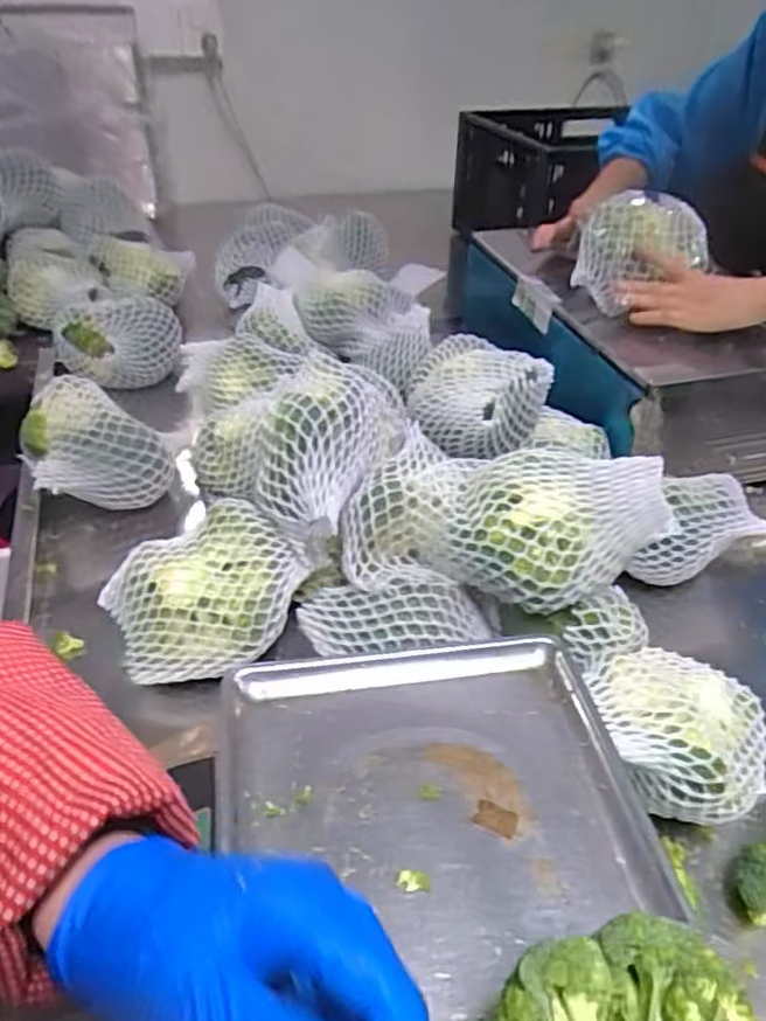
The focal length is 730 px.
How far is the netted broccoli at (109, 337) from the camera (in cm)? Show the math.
Edge pixels: (52, 340), (182, 340)
True size ≈ 18.1 cm
Size in the image = 182 − 52 = 130 px
Depth = focal length × true size / size in the image = 730 × 18.1 / 130 = 101.6 cm
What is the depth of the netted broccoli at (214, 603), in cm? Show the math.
Edge pixels: (124, 650), (332, 530)
True size ≈ 20.7 cm
Size in the image = √((332 − 124)² + (650 − 530)²) = 240 px
Depth = focal length × true size / size in the image = 730 × 20.7 / 240 = 63.0 cm
